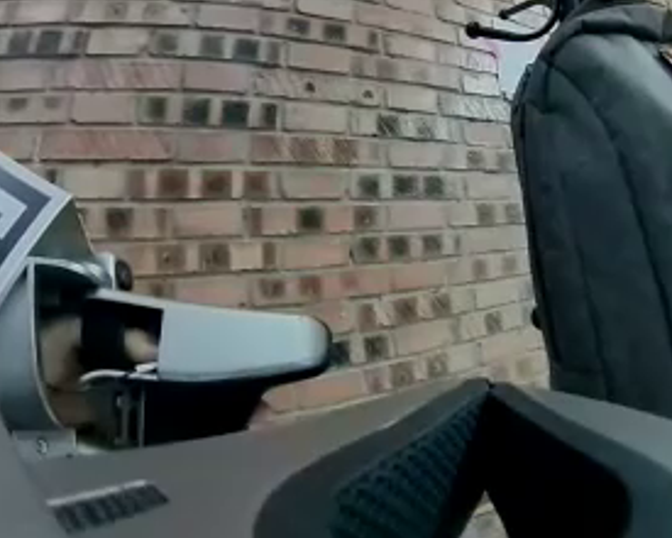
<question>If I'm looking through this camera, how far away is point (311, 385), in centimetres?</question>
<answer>about 68.4 cm</answer>
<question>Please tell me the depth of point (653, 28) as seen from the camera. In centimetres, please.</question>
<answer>about 17.3 cm</answer>
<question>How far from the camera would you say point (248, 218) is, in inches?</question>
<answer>about 25.8 in</answer>
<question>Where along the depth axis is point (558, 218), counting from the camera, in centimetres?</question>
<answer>about 19.6 cm</answer>
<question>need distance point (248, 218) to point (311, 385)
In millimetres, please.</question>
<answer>about 300 mm</answer>
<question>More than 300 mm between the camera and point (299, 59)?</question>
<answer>yes</answer>
